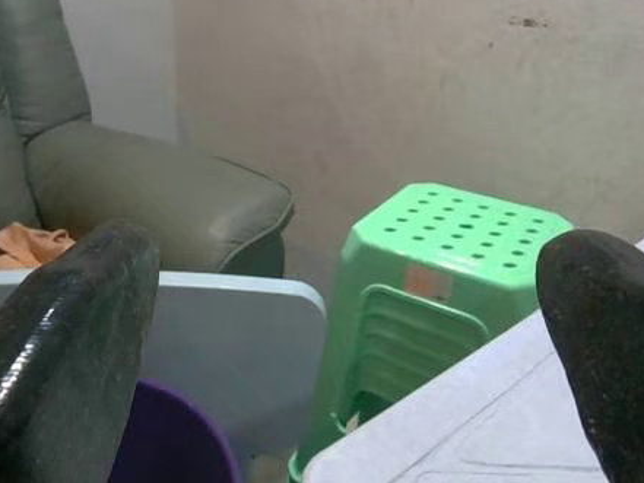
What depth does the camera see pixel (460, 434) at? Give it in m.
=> 0.253 metres
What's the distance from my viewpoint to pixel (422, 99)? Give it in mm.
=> 1010 millimetres
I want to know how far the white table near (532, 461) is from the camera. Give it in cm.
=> 24.3 centimetres
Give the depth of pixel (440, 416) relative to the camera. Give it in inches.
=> 10.3 inches
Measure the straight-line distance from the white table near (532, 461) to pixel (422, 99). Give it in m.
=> 0.840 metres
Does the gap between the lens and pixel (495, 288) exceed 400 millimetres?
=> Yes
